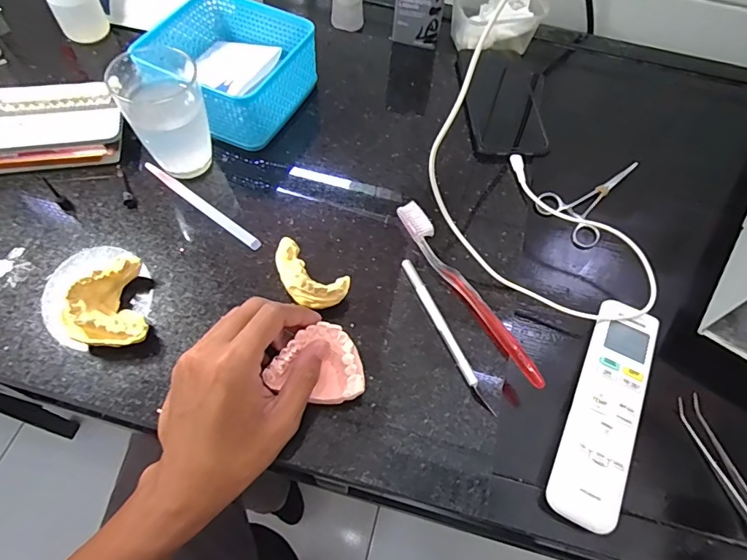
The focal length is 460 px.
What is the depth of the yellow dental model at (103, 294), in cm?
34.4
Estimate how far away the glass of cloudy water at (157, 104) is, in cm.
40.1
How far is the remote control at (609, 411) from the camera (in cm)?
35.0
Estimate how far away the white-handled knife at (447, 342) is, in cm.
36.6
